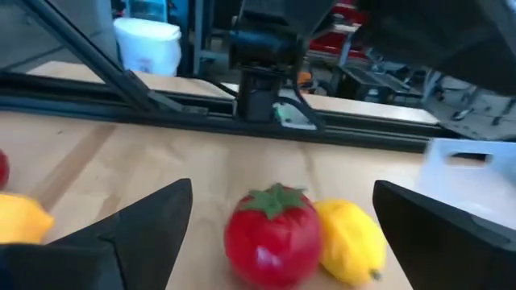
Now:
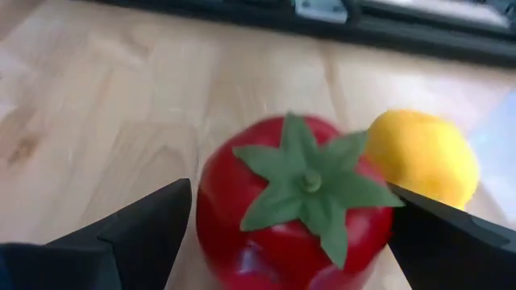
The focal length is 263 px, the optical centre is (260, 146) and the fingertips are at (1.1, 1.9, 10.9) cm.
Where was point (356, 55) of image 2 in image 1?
[328, 152]
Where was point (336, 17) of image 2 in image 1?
[309, 127]
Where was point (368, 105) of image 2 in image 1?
[336, 186]
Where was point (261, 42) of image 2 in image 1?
[261, 146]
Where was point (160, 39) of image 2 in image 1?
[192, 147]
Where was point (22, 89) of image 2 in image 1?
[110, 184]
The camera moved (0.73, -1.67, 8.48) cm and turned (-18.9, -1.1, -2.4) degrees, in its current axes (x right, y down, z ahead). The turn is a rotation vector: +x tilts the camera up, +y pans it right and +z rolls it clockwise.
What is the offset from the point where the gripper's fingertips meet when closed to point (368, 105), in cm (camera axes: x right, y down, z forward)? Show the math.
Match in image 1: (336, 186)
Lens distortion: small
Corrected for the turn = (336, 186) rotated by (18.9, 1.1, 2.4) degrees = (342, 102)
Shift in x = 342 - 368 = -26 px
Pixels from centre = 342 - 260 = 82 px
Depth = (focal length · move right - pixels from centre · move ahead) / shift = (263 · 0.73 - 82 · 8.48) / (-26) = (191.99 - 695.36) / (-26) = -503.37 / (-26) = 19.4 cm
Right of the camera = (x - centre x) · depth / focal length = (368 - 260) · 19.4 / 263 = 8.0 cm
Down from the camera = (y - centre y) · depth / focal length = (105 - 146) · 19.4 / 263 = -3.0 cm
From the fingertips = (right, down, depth) - fingertips = (8.0, -3.0, 19.4) - (1.1, 1.9, 10.9) = (6.9, -4.9, 8.5) cm
Between the fingers? no
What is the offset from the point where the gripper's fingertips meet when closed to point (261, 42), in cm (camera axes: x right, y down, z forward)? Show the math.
Match in image 1: (261, 146)
Lens distortion: small
Corrected for the turn = (261, 146) rotated by (18.9, 1.1, 2.4) degrees = (268, 56)
Shift in y = 56 - 42 = 14 px
Pixels from centre = 56 - 146 = -90 px
Depth = (focal length · move down - pixels from centre · move ahead) / shift = (263 · (-1.67) - (-90) · 8.48) / 14 = (-439.21 - (-763.2)) / 14 = 323.99 / 14 = 23.1 cm
Right of the camera = (x - centre x) · depth / focal length = (261 - 260) · 23.1 / 263 = 0.1 cm
Down from the camera = (y - centre y) · depth / focal length = (42 - 146) · 23.1 / 263 = -9.1 cm
From the fingertips = (right, down, depth) - fingertips = (0.1, -9.1, 23.1) - (1.1, 1.9, 10.9) = (-1.0, -11.0, 12.2) cm
Between the fingers? no
